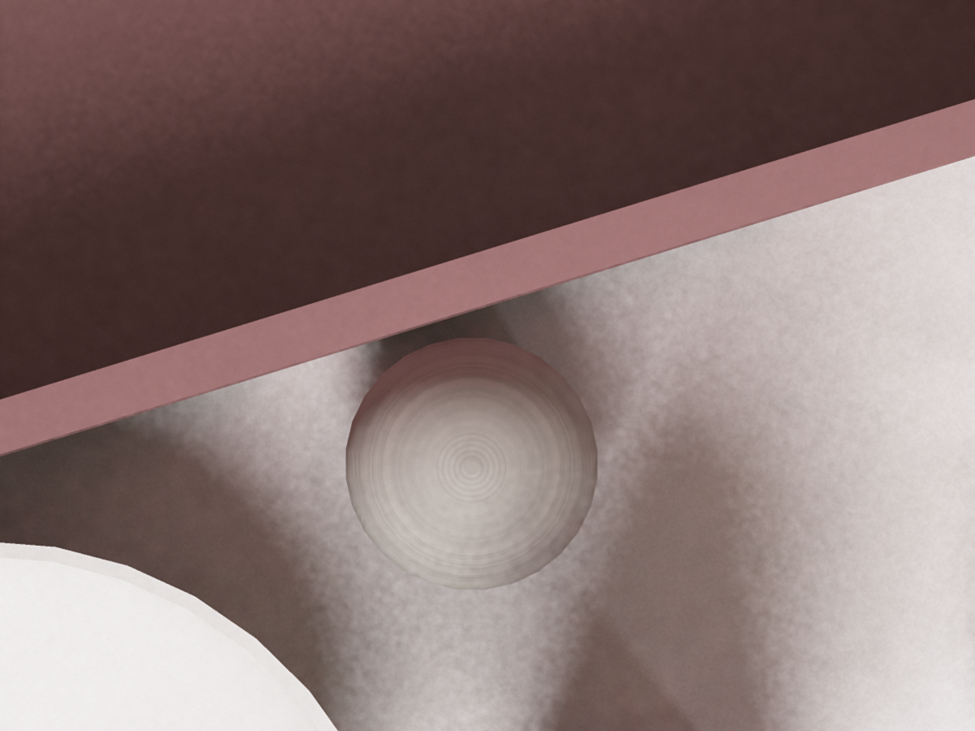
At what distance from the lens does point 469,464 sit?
2.446 ft

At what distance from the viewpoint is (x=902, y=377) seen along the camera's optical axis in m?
0.799

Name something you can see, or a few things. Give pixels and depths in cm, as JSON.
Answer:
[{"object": "ball", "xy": [471, 464], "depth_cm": 74.6}]

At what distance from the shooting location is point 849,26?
2.609 ft

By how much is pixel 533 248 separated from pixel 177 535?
0.123 metres

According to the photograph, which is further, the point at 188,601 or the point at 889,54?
the point at 889,54

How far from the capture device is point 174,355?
72.4cm

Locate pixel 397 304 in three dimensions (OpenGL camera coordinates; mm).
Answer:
(-18, 12, -724)

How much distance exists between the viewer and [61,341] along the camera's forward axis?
2.610 ft

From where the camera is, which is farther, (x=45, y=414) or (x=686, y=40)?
(x=686, y=40)

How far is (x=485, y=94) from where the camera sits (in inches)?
31.31

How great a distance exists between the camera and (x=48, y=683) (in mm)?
789

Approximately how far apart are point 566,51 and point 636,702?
142 mm

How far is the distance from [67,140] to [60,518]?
3.23 inches

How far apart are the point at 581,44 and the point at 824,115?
0.055 metres

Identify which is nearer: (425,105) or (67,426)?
(67,426)

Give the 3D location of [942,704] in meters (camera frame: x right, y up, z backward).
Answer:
(0.099, -0.074, -0.800)

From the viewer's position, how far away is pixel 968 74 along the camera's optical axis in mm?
795
